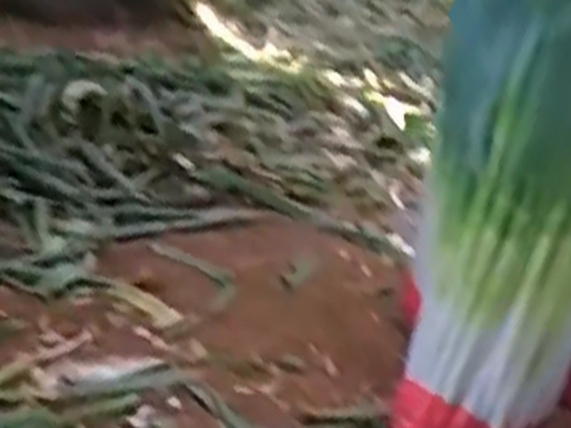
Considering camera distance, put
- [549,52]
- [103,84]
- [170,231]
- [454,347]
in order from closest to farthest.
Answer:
[549,52] → [454,347] → [170,231] → [103,84]

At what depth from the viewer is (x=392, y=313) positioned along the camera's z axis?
1998 millimetres

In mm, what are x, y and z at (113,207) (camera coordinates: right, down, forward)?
(-314, -11, 1907)

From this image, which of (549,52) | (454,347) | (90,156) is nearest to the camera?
(549,52)

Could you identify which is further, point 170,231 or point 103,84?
point 103,84

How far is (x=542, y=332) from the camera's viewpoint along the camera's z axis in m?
1.448

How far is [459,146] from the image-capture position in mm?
1481

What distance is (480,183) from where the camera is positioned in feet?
4.623

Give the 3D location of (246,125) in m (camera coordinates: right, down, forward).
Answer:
(-0.105, -0.237, 2.802)

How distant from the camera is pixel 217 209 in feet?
6.973

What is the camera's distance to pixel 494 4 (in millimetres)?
1423

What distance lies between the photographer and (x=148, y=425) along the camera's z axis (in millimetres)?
1450

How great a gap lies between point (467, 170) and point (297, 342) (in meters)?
0.519

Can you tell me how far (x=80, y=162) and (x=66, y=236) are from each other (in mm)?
527

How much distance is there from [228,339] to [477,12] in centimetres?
68.6

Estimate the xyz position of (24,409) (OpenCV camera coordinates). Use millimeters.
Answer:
(-350, 264, 1395)

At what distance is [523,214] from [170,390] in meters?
0.574

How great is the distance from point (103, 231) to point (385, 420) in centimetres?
67.1

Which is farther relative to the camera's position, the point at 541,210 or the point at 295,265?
the point at 295,265

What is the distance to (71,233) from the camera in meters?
1.833

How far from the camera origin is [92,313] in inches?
68.17

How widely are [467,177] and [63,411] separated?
2.149 ft

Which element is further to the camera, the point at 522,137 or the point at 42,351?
the point at 42,351
